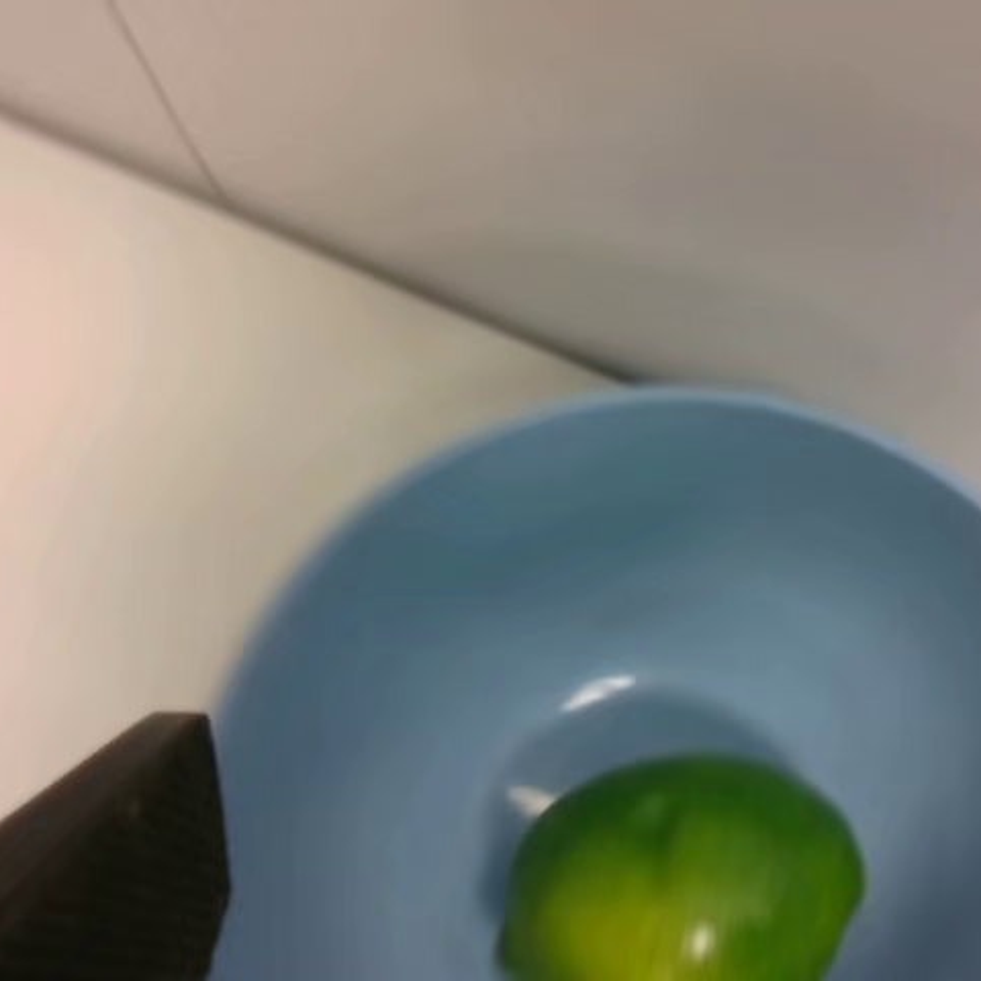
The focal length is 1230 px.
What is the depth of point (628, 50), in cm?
22.9
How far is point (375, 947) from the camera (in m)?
0.290
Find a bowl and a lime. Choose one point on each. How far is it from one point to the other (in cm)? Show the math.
Bowl: pixel (391, 614), depth ~ 29.7 cm
Lime: pixel (681, 869), depth ~ 24.8 cm
Gap in the image plane ~ 8.2 cm
Depth gap = 29.7 - 24.8 = 4.9 cm
Total distance = sqrt(gap in the image plane**2 + depth gap**2) = sqrt(8.2**2 + 4.9**2) = 9.6 cm
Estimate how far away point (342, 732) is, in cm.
29.5
